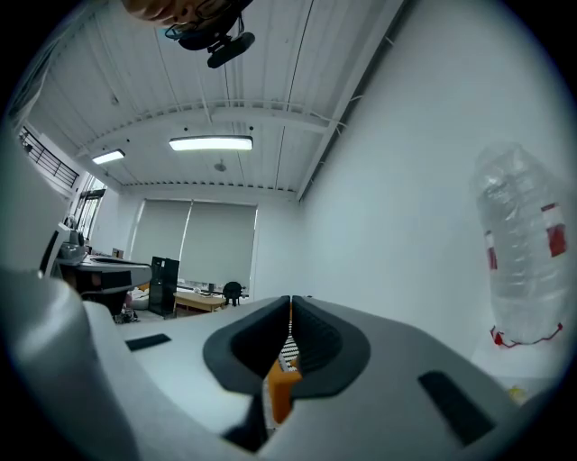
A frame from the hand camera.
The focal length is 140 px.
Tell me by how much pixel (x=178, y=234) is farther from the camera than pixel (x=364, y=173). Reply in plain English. The depth of pixel (x=178, y=234) exceeds that of pixel (x=364, y=173) by 6.0 ft.
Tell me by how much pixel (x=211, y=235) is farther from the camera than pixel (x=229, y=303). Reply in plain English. The depth of pixel (x=211, y=235) exceeds that of pixel (x=229, y=303) by 1.6 ft.
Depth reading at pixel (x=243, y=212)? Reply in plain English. Pixel (x=243, y=212) sits 11.0 ft from the camera.
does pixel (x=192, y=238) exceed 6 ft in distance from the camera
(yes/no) Yes.
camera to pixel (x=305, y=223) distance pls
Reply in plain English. From where the picture was taken, pixel (x=305, y=223) is about 10.2 ft away.
